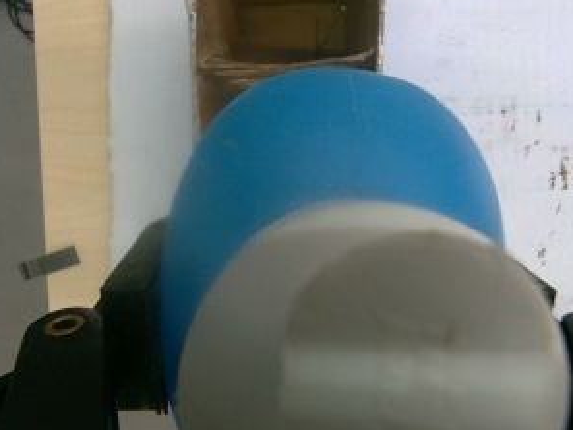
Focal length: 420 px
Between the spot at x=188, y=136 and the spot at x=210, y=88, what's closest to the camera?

the spot at x=210, y=88

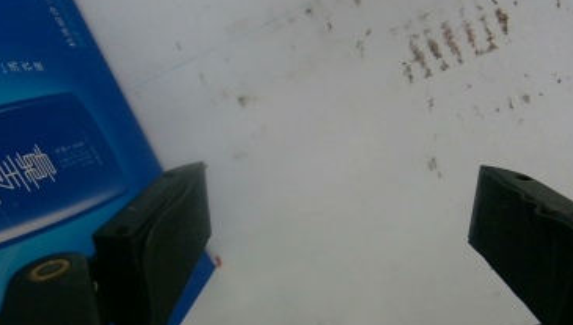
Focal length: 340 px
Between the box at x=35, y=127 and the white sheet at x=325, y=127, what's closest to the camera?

the box

